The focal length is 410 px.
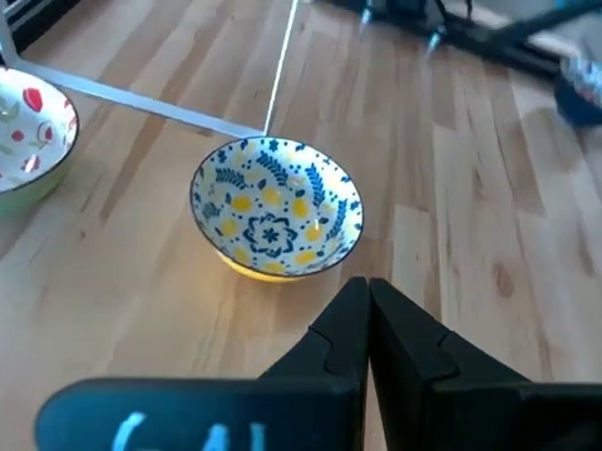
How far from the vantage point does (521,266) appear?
14.64 inches

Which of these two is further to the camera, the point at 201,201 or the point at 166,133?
the point at 166,133

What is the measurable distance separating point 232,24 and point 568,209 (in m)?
0.452

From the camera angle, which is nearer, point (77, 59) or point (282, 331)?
point (282, 331)

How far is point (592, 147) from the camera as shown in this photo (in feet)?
1.746

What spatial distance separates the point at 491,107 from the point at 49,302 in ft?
1.749

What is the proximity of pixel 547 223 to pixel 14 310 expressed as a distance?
469mm

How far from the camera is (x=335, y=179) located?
1.036 feet

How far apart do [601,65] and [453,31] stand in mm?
247

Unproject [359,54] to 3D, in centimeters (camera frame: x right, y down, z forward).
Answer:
(7.7, -22.3, 52.6)

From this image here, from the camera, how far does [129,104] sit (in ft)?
1.249

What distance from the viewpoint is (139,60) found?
41.9 centimetres

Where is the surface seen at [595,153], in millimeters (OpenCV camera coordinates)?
(405, -100, 524)

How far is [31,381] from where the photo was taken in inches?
9.41

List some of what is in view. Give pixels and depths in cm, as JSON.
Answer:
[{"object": "blue-patterned bowl", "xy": [275, 224], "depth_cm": 32.7}]

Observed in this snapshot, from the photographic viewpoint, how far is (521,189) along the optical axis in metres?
0.441

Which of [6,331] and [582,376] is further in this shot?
[582,376]

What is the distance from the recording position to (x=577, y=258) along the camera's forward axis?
39.5 centimetres
